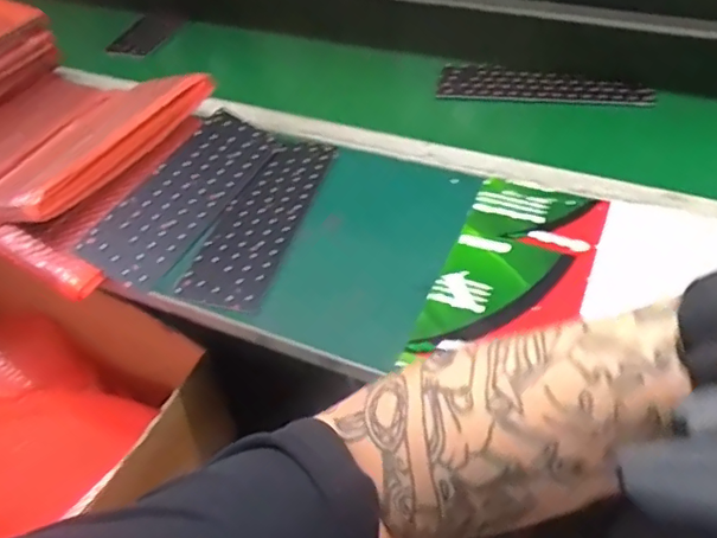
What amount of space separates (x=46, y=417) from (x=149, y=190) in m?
0.445

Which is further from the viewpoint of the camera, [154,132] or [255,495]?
[154,132]

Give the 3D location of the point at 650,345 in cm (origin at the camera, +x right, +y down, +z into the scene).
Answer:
(10.8, 2.8, 25.1)

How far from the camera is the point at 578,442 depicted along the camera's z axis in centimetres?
27.2

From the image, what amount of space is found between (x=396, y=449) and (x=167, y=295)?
42.2 centimetres

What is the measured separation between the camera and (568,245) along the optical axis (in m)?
0.685

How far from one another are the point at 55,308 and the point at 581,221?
0.783 metres

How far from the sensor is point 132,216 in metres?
0.725

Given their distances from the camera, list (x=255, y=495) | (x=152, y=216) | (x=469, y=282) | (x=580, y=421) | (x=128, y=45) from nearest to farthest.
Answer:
(x=580, y=421) → (x=255, y=495) → (x=469, y=282) → (x=152, y=216) → (x=128, y=45)

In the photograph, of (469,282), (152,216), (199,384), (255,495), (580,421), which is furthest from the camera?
(199,384)

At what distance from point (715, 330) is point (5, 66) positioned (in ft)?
3.165

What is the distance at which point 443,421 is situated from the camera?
304mm

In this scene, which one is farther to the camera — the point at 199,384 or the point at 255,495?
the point at 199,384

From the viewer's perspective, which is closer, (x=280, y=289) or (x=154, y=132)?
(x=280, y=289)

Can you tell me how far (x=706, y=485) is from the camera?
22.1 centimetres

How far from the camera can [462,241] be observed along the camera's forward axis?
0.696 metres

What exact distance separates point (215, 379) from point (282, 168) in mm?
284

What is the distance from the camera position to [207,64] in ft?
3.845

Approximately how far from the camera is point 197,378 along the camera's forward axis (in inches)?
32.79

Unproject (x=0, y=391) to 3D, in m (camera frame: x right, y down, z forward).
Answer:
(-0.545, 0.187, 0.983)

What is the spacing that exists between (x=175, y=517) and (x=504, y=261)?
47.9cm

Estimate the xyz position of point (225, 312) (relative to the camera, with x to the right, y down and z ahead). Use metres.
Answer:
(-0.132, 0.043, 0.651)

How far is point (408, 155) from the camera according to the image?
797 millimetres
